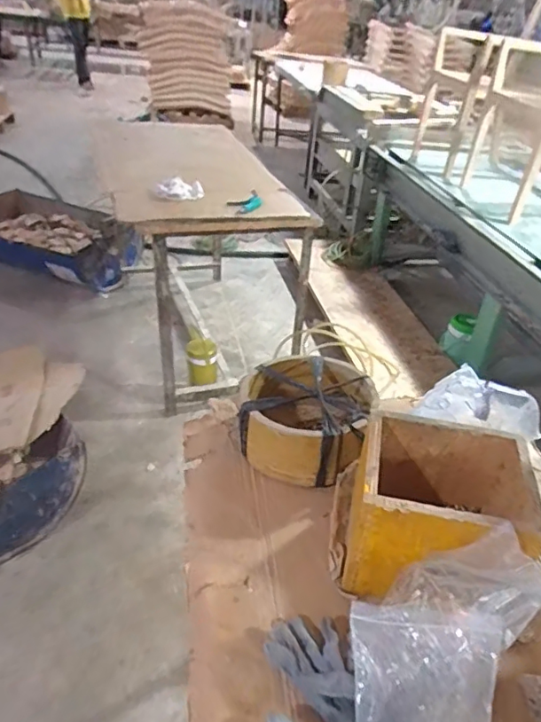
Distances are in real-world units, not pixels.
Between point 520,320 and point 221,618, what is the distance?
1888 mm

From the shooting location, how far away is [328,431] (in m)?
0.81

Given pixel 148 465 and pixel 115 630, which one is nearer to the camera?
pixel 115 630

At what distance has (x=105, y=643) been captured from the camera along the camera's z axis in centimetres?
151.7

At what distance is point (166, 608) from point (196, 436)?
895 millimetres

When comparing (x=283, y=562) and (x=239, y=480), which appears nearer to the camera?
(x=283, y=562)

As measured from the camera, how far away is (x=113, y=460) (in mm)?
2067

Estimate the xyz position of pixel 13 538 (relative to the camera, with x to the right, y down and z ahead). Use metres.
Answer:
(-0.782, 0.551, 1.673)

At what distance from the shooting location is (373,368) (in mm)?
2523

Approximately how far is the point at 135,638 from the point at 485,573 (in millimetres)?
1268

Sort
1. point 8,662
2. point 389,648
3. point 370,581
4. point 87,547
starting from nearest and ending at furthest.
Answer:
1. point 389,648
2. point 370,581
3. point 8,662
4. point 87,547

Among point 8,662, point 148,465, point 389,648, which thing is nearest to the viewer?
point 389,648

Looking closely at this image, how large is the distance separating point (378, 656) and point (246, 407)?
0.43m

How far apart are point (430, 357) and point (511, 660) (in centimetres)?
213.0

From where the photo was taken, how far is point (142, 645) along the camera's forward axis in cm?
152.7

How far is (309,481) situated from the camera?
0.83 metres

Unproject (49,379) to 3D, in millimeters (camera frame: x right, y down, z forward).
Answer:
(-807, 78, 2061)

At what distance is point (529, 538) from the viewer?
57.2 cm

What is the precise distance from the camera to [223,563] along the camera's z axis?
2.375 feet

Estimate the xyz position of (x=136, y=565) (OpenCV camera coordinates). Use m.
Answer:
(-0.420, 0.647, 1.682)

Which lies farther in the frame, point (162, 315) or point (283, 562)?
point (162, 315)

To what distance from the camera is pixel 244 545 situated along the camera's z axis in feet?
2.44

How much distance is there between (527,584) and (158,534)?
4.690 ft
